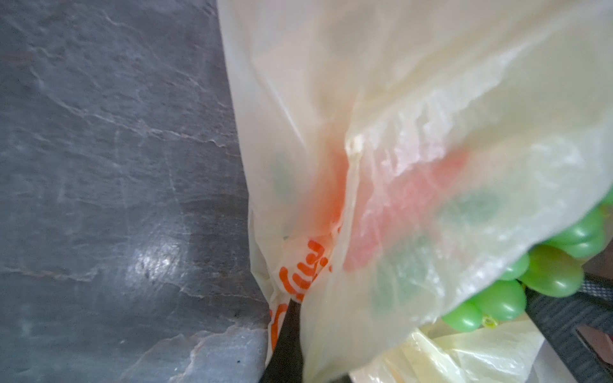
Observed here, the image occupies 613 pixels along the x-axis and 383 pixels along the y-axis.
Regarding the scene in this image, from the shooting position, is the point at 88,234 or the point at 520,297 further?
the point at 520,297

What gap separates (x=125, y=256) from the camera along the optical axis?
84 millimetres

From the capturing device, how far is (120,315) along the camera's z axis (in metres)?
0.09

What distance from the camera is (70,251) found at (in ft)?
0.26

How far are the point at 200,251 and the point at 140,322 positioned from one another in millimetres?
35

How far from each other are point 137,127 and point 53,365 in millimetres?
90

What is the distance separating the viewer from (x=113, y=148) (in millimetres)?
79

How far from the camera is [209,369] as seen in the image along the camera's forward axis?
0.10 m

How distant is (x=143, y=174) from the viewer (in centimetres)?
8.3

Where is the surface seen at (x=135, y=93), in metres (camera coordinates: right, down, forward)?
(-0.063, -0.032, 0.079)

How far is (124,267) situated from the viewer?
0.08 m

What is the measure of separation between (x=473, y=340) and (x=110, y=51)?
0.683 feet

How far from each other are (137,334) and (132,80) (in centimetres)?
9.4

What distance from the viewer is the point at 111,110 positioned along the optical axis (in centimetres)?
7.7

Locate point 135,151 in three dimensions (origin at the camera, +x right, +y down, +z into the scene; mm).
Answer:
(-64, -12, 81)

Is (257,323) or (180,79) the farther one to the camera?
(257,323)

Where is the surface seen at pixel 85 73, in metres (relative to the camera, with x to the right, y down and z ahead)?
(-0.076, -0.036, 0.074)

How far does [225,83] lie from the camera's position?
8.8 centimetres

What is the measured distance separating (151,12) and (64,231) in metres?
0.08
